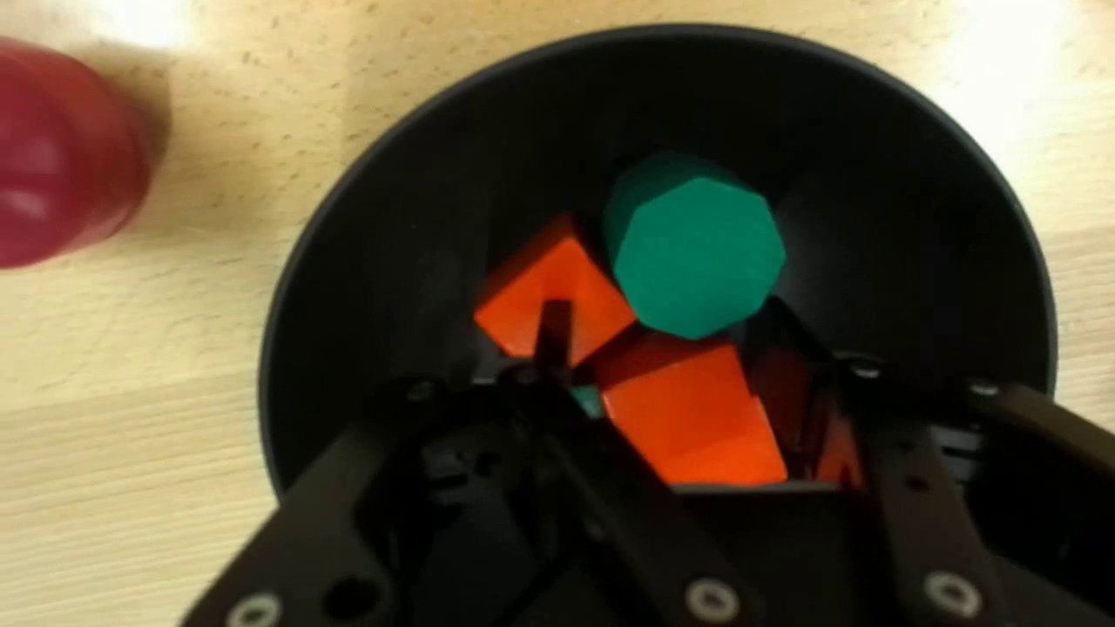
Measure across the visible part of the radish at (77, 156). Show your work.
Physical size ≈ 4.4 cm
Edges: (77, 60), (77, 248)
Apparent size = 248 − 60 = 188 px
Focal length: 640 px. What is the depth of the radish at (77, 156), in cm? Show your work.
Distance = focal length × physical size / apparent size = 640 × 4.4 / 188 = 15.0 cm
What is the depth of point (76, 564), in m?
0.230
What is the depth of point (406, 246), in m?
0.153
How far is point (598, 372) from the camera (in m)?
0.162
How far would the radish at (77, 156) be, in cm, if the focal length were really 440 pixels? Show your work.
Distance = focal length × physical size / apparent size = 440 × 4.4 / 188 = 10.3 cm
